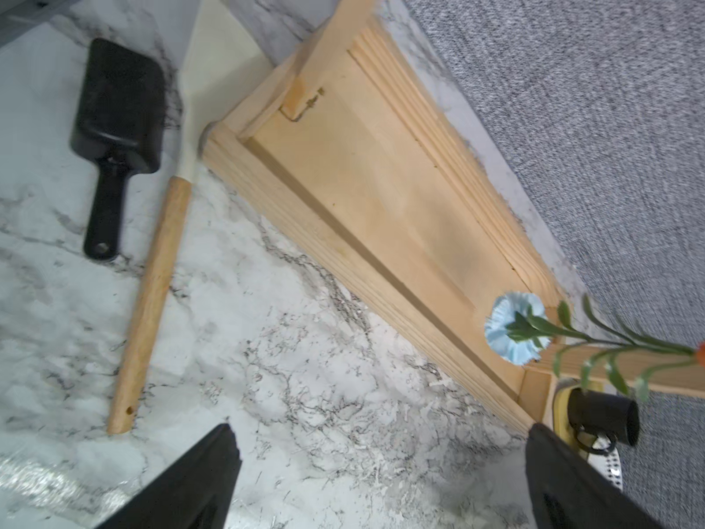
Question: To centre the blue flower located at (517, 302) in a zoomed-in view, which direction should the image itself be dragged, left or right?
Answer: left

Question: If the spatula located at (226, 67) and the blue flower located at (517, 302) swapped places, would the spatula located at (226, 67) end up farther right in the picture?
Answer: yes

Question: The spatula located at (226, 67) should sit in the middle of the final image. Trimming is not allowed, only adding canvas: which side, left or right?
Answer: left

